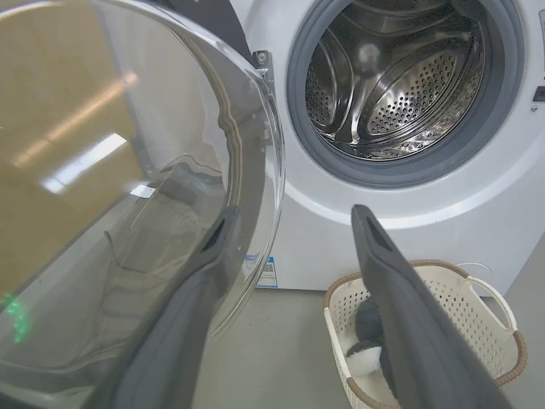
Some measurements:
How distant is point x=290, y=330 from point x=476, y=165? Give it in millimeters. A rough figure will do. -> 505
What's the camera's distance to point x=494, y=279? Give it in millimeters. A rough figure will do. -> 550
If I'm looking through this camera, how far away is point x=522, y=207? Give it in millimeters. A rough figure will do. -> 440
